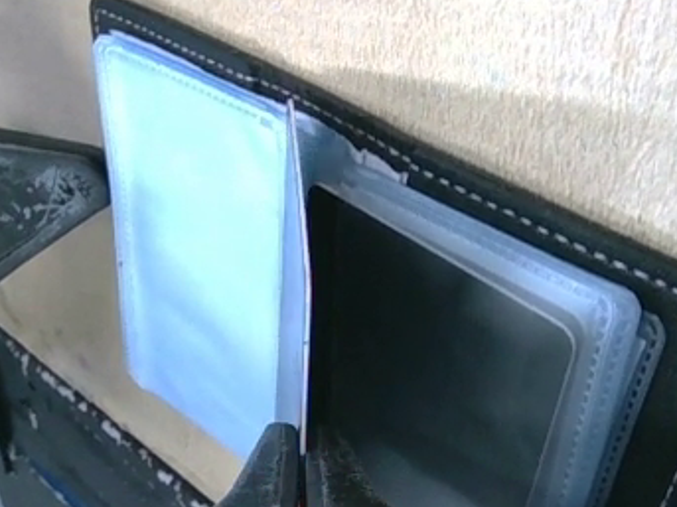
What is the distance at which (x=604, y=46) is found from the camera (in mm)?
112

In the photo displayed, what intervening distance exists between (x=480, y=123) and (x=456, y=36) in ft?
0.042

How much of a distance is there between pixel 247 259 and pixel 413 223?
0.049 meters

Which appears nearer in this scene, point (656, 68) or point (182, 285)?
point (656, 68)

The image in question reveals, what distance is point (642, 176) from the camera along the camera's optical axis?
0.113 metres

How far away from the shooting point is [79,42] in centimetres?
22.1

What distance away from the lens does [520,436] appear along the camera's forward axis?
136 millimetres

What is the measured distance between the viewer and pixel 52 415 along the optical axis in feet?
1.122

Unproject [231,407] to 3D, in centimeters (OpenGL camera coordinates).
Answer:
(-2.6, -3.8, -20.7)

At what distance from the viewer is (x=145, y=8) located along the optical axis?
0.191 metres

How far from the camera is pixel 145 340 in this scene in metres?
0.227

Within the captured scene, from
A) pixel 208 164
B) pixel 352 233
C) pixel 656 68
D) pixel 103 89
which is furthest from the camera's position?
pixel 103 89

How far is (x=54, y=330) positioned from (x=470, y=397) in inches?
8.34

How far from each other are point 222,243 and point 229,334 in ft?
0.075

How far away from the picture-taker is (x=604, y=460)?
124 mm

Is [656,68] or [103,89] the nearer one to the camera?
[656,68]

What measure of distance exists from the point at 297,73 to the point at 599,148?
63mm

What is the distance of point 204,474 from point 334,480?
152 mm

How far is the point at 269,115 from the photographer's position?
15.8 centimetres

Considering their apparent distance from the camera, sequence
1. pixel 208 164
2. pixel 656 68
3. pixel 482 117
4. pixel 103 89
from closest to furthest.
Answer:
pixel 656 68 → pixel 482 117 → pixel 208 164 → pixel 103 89

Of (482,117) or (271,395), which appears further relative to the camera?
(271,395)

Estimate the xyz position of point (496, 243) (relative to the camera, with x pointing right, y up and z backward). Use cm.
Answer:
(2.4, 0.1, -13.1)

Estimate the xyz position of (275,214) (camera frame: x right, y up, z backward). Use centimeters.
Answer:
(-1.2, 0.7, -16.7)
